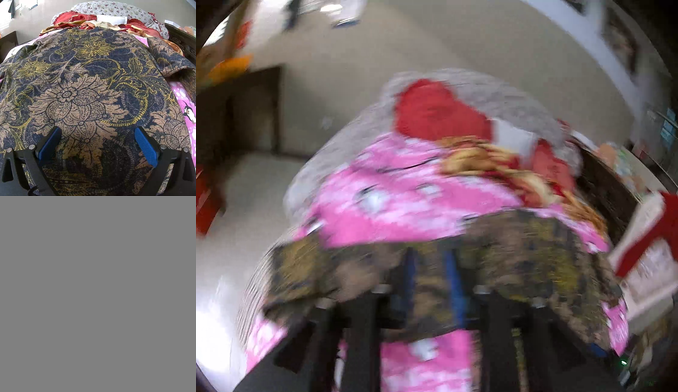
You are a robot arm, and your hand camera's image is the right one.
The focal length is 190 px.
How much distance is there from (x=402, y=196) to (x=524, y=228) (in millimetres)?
256

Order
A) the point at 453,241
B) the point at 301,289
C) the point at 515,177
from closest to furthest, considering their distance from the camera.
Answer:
the point at 301,289
the point at 453,241
the point at 515,177

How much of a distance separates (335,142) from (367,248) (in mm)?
464

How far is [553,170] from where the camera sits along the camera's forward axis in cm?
86.3

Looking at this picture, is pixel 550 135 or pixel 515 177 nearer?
pixel 515 177

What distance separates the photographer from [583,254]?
35.3cm

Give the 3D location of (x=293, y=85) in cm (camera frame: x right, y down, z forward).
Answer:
(-101.1, -89.8, 88.1)

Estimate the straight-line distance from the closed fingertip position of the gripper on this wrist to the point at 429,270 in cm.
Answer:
12.7

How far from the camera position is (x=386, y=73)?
0.940 metres

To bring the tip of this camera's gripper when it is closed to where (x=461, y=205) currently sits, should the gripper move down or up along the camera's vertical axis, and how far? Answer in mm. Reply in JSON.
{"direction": "up", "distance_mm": 37}

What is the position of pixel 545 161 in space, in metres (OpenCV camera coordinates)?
(0.658, -0.247, 0.872)

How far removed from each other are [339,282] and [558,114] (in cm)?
166.8

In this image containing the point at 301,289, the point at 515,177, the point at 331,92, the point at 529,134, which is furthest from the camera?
the point at 331,92

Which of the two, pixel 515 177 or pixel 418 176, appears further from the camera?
pixel 515 177

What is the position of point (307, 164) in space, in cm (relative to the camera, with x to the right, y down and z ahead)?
(-34.9, -11.9, 43.9)

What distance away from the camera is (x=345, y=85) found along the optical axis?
0.959 meters

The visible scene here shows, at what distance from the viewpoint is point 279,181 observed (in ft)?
3.154

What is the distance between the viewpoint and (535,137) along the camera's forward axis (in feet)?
2.820

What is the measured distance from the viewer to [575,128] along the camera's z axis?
3.709ft

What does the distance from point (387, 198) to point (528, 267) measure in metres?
0.302

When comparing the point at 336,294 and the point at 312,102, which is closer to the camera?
the point at 336,294

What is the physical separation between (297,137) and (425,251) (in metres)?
1.532

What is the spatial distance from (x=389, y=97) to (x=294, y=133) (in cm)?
98.0

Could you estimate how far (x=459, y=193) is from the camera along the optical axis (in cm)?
37.1

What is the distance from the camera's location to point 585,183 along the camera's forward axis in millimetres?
1047

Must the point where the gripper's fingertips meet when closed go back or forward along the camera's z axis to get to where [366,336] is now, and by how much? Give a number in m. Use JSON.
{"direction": "back", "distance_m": 0.081}

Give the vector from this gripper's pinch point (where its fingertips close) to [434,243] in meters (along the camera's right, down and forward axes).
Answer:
(0.008, 0.023, 0.144)
